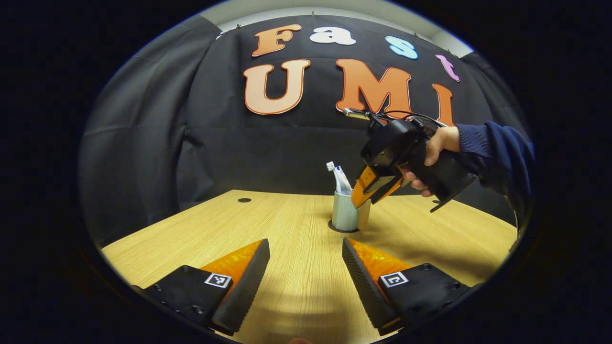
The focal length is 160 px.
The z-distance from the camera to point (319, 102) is 593 mm.
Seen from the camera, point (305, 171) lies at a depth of 685 mm.
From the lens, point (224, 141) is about 627 mm away.
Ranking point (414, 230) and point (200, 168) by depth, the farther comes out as point (200, 168).
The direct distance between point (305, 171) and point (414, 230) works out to 518 mm.
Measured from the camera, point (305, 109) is 606 mm away.
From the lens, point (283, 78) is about 569 mm away.
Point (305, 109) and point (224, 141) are 411 mm apart.
